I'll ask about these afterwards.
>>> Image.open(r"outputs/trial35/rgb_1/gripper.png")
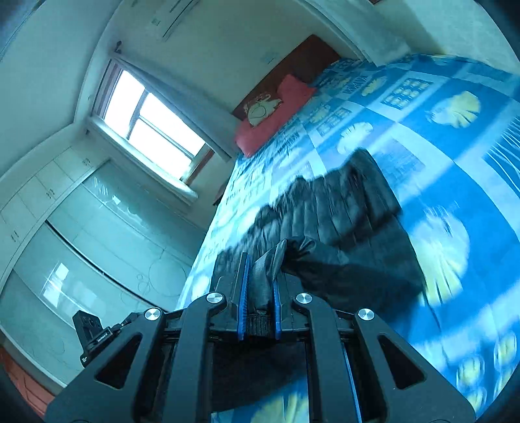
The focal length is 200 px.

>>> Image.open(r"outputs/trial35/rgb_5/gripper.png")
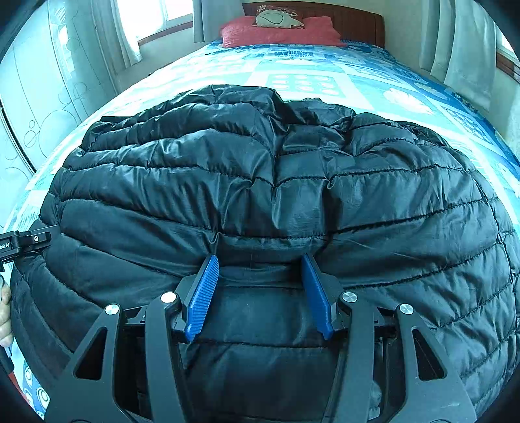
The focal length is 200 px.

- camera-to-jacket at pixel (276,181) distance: 0.4 ft
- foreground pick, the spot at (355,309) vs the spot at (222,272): the spot at (355,309)
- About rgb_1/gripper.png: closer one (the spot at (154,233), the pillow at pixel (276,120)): the pillow at pixel (276,120)
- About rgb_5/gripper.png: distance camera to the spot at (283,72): 1.4 ft
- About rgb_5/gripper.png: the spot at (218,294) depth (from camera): 0.4 ft
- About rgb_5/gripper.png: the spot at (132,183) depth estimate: 0.4 ft
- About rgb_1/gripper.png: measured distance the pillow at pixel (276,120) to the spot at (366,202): 4.3 ft
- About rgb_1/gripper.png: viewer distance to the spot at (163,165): 8.1 ft
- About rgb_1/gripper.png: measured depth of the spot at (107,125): 6.7 ft
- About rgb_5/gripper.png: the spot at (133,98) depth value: 1.4 ft
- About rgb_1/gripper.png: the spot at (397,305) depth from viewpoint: 0.6 ft
